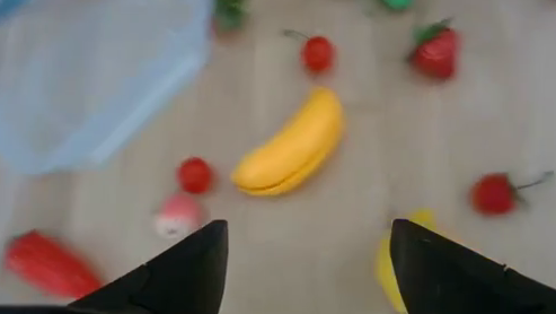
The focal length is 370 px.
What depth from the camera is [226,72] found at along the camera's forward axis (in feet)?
0.967

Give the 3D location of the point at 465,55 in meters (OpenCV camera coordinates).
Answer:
(0.141, -0.076, 0.281)

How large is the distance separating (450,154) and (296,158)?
0.111 meters

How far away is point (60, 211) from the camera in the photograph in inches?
10.61

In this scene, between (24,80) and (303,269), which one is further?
(24,80)

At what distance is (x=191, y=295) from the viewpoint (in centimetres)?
8.0

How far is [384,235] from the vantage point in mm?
245

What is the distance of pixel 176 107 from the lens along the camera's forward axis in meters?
0.289

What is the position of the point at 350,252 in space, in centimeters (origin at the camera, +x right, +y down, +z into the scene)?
(4.8, 6.4, 24.4)

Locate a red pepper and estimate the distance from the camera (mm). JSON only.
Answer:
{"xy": [50, 264], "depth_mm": 235}

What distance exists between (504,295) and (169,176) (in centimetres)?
24.2

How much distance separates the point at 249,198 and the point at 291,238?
0.136 ft

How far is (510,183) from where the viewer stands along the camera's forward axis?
23.6 centimetres

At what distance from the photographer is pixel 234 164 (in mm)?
270

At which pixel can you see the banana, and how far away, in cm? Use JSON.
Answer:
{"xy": [291, 146], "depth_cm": 23.8}

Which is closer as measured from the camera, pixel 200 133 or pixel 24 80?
pixel 200 133

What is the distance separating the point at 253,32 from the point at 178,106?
0.086 meters

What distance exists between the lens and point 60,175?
27.9cm
